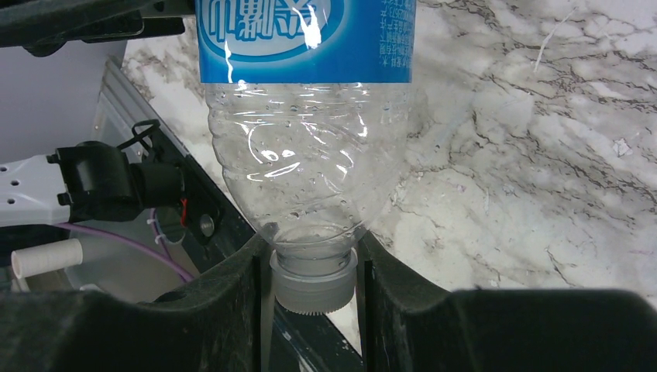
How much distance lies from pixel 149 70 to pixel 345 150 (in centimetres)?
54.0

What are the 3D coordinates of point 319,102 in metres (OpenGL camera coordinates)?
(-0.003, 0.021, -0.081)

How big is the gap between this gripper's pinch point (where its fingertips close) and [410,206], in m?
0.160

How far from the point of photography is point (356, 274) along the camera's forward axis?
0.379 feet

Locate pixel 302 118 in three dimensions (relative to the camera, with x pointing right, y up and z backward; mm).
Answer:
(-7, 17, -82)

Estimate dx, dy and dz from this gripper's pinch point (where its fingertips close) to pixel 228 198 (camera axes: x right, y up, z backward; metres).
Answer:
(-0.126, 0.006, -0.284)

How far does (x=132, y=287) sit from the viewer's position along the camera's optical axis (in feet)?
2.016

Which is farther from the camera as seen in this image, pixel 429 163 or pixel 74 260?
pixel 74 260

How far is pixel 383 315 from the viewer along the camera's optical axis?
0.071m

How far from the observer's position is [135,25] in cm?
12.6

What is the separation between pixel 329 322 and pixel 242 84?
0.322 m

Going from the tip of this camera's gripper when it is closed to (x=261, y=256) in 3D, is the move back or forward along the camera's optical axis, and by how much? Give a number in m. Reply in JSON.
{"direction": "back", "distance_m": 0.045}

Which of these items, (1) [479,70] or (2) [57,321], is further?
(1) [479,70]

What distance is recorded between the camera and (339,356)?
0.350 m

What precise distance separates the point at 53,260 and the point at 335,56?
87.1 cm

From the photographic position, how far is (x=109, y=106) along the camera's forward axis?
1.963ft

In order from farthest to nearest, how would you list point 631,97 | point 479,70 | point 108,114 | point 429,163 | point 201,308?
point 108,114 > point 429,163 > point 479,70 > point 631,97 > point 201,308

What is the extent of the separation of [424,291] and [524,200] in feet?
0.667

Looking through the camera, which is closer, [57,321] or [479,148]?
[57,321]

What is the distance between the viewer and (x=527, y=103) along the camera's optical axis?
0.233 meters

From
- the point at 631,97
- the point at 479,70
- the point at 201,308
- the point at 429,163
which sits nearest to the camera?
the point at 201,308

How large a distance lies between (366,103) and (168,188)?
425mm

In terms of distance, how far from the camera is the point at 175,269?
0.509 meters

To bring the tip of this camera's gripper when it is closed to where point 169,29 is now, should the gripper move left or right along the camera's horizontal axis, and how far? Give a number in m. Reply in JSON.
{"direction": "left", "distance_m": 0.067}

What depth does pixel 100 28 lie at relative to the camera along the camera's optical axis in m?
0.114

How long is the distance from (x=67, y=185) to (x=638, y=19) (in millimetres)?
492

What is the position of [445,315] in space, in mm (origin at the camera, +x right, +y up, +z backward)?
(14, -16, -42)
